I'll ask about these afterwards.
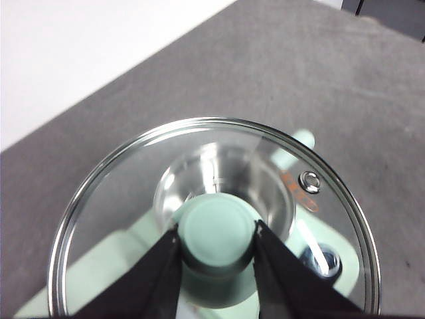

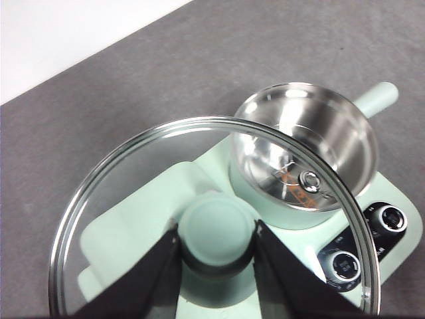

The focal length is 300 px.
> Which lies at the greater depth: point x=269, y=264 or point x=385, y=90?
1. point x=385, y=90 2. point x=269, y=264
1.
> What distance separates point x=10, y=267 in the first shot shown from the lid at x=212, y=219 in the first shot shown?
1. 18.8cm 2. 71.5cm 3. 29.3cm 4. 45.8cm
4.
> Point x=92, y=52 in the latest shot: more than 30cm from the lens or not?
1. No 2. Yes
2.
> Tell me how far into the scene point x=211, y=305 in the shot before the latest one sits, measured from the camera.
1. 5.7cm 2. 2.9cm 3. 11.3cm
3.
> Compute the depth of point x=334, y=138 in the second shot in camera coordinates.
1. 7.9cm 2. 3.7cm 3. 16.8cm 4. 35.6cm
4.
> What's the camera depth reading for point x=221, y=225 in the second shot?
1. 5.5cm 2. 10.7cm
2.
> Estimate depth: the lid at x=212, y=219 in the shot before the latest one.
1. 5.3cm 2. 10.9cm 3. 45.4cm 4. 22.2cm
2.
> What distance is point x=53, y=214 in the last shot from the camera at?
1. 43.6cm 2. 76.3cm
1.
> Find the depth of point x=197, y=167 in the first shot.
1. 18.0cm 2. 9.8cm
1.
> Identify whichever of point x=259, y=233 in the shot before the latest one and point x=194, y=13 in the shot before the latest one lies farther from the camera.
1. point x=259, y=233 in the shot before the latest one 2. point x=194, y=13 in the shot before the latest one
2.
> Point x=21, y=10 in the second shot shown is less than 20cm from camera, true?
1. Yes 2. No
2.
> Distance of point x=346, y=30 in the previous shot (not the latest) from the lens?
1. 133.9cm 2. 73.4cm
2.
